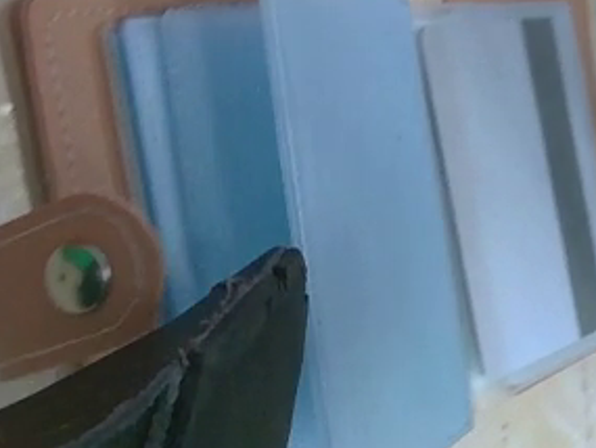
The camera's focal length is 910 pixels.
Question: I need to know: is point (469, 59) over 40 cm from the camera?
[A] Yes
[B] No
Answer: B

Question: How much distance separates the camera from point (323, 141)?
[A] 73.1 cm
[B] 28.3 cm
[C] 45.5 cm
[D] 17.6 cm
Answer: D

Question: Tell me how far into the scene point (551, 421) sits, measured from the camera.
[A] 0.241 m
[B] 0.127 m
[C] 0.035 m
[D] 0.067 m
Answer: A

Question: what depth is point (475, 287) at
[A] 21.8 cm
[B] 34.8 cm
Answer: A

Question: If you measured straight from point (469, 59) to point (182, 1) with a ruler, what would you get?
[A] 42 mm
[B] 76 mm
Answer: B

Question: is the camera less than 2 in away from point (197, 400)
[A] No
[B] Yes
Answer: A

